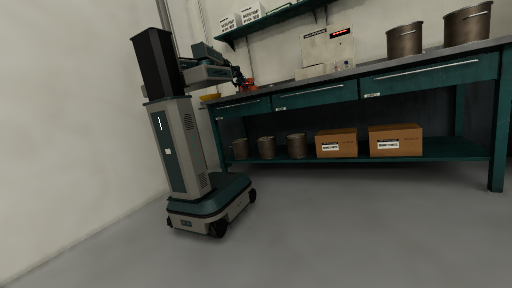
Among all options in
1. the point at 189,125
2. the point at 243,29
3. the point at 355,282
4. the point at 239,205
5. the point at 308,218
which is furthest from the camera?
the point at 243,29

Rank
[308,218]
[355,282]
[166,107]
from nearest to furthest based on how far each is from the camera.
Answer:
1. [355,282]
2. [166,107]
3. [308,218]

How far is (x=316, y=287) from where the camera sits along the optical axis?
0.82 meters

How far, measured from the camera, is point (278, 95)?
165.3 centimetres

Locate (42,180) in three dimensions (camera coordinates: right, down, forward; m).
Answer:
(-1.471, 0.252, 1.345)

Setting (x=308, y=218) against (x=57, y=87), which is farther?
(x=57, y=87)

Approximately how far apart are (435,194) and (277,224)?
1063mm

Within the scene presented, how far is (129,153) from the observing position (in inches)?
72.89

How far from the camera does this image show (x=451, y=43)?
1.18 meters

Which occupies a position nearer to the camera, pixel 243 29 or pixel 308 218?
pixel 308 218

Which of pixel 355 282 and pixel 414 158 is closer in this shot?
pixel 355 282

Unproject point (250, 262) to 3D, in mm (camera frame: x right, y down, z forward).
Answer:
(-29, 615, 1013)

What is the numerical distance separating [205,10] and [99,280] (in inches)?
111.93

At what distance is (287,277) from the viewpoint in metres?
0.89

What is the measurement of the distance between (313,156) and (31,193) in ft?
6.85

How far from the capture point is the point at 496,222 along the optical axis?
3.222 feet

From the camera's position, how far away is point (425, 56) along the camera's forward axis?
1138mm

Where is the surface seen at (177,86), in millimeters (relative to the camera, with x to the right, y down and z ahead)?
(-462, -338, 1149)

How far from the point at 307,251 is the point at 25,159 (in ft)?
6.11

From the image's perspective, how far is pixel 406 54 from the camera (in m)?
1.25

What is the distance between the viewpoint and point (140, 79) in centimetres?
198.4

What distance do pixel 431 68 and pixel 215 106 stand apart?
5.480 ft

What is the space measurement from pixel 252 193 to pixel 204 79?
94.9 cm
